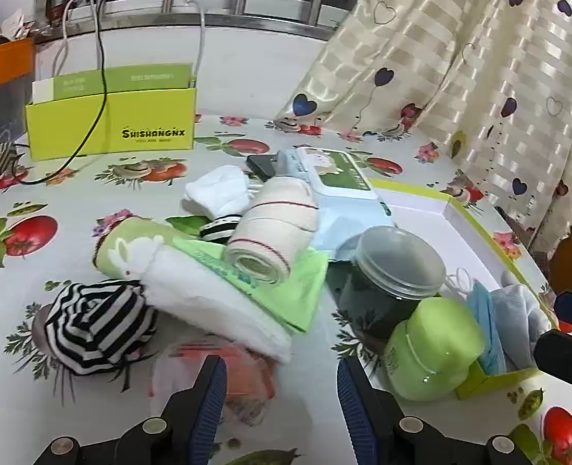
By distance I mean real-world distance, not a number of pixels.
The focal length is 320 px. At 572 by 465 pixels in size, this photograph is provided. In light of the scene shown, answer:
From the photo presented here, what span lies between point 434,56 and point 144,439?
0.700 meters

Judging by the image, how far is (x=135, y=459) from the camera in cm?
5.4

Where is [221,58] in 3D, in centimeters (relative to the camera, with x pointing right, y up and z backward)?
(-11.9, 34.3, -55.0)

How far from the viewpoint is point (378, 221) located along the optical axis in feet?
0.880

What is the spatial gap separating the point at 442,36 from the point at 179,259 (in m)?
0.633

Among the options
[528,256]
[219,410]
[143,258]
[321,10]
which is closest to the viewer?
[219,410]

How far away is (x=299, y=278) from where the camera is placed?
222 millimetres

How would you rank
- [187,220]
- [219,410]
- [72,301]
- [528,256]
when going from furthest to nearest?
[528,256] → [187,220] → [72,301] → [219,410]

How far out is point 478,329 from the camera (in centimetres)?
17.2

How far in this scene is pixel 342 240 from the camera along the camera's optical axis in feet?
0.853

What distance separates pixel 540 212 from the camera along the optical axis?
0.736m

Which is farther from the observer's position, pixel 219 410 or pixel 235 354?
pixel 235 354

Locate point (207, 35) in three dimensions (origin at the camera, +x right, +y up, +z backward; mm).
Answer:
(-144, 384, -518)

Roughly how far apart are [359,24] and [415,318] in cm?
58.2

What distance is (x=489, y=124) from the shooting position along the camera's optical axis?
0.582 meters

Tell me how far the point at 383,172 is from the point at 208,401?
20.12 inches

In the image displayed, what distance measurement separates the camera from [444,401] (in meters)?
0.188

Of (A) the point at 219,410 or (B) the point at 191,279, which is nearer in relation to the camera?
(A) the point at 219,410

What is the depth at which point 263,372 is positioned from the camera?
169 mm

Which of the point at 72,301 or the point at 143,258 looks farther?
the point at 143,258

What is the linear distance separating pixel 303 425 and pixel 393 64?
607mm

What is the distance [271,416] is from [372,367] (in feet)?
0.272

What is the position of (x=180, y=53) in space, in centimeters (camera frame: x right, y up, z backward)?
(-19.7, 35.5, -52.8)
